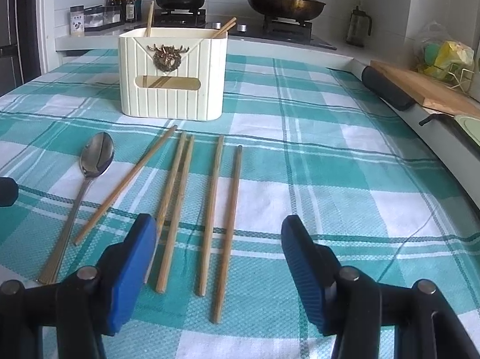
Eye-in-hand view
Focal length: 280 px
Query: Tell me the distance between the camera and the cutting board located at (x=428, y=93). Tell me briefly.
Result: Estimated at 0.421 metres.
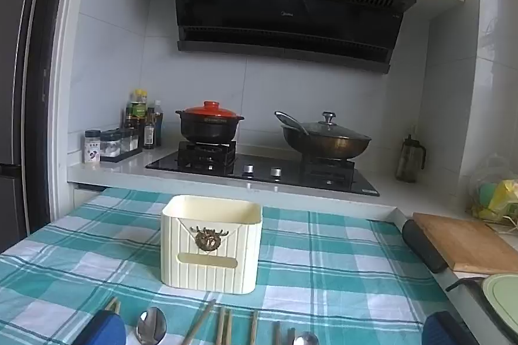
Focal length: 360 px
Query: Tell me the distance between the camera and the cream utensil holder. Tell me briefly.
Result: Estimated at 0.552 metres.
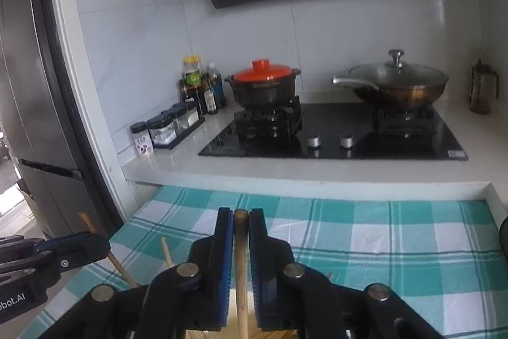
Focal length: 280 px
Query: Tell me the distance between the camera and the fridge. Tell me briefly.
Result: Estimated at 0.858 metres.
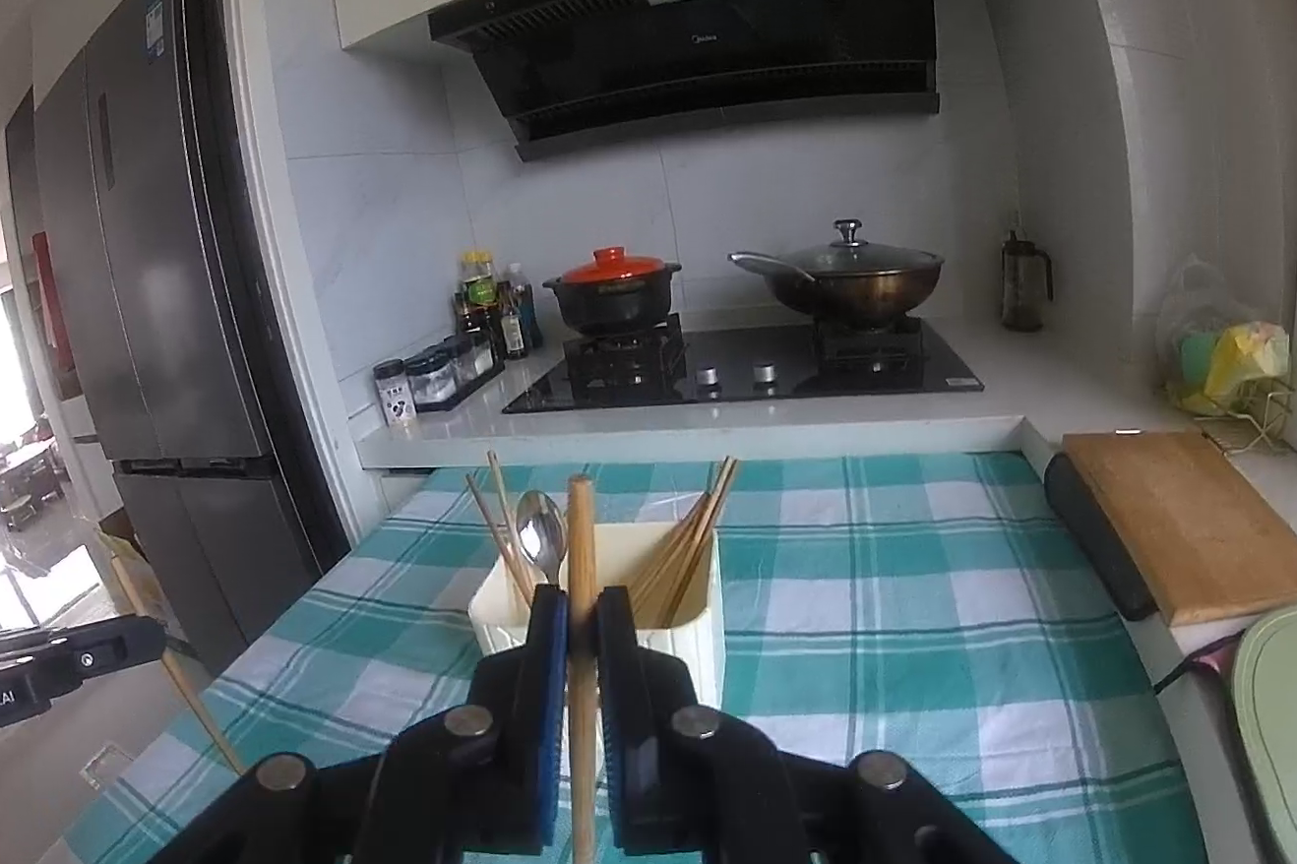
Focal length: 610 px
Query: Tell me the distance between the camera and the fridge. Tell me briefly.
Result: Estimated at 1.136 metres.
